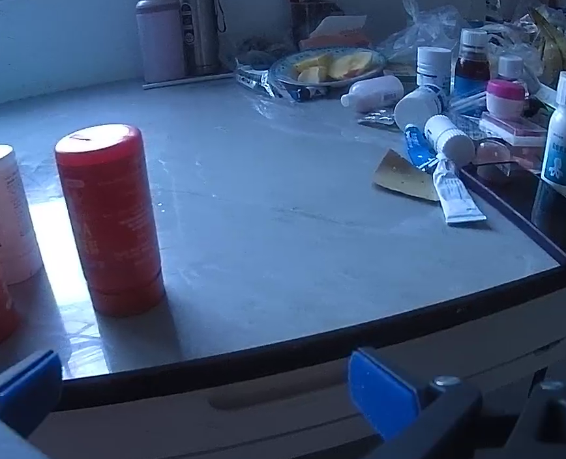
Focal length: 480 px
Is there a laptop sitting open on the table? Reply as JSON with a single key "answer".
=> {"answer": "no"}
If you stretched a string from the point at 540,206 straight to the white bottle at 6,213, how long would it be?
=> about 407mm
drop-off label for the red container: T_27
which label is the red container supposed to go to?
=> The red container should go to T_27.
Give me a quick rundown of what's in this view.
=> A shiny grey tabletop with a dark edge has a tall red container standing on the left, next to a paler one that's partly cut off. At the back and right there's a plate of food, plastic bags and a clutter of small bottles and tubes. Two blue gripper pads show at the bottom of the frame.
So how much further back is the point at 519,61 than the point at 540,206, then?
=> about 137mm
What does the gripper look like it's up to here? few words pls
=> Probably handling items on a table
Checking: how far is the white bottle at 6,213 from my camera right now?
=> about 279mm
